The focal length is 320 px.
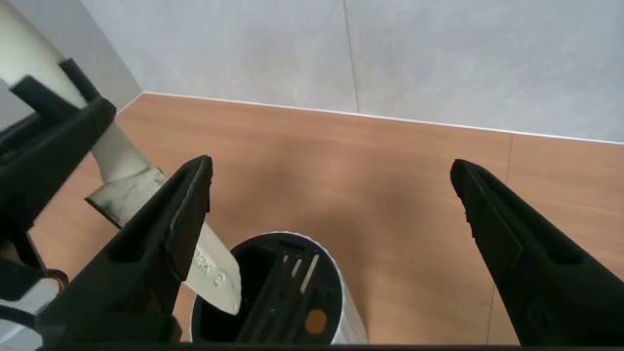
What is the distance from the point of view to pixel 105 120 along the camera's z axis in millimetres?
180

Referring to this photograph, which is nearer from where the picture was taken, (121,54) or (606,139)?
(606,139)

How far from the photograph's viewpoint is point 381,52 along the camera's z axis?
1.834 feet

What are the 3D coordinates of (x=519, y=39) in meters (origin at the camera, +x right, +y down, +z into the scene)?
(0.300, -0.194, 0.454)

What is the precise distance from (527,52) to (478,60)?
6.5 centimetres

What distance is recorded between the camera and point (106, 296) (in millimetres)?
65

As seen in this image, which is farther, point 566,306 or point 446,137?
point 446,137

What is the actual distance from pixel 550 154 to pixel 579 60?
15.6 centimetres

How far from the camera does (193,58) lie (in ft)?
2.556

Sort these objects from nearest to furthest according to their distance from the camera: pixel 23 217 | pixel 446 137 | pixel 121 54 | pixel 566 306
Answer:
pixel 566 306
pixel 23 217
pixel 446 137
pixel 121 54

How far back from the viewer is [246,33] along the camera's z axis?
25.59 inches

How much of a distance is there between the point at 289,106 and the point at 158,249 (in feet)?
2.302

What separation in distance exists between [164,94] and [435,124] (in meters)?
0.785

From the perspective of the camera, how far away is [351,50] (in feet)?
1.904

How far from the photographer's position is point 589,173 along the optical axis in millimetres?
498

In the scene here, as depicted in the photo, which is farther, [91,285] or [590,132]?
[590,132]

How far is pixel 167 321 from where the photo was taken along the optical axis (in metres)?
0.063

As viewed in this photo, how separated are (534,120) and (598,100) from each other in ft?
0.267

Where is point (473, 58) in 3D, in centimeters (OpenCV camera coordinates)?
(25.7, -18.3, 50.1)

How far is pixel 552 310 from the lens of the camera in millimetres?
71

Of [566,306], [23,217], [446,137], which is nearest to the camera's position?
[566,306]

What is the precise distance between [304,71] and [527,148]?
17.19 inches

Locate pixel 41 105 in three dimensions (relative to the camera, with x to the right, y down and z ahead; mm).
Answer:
(-138, -36, 163)
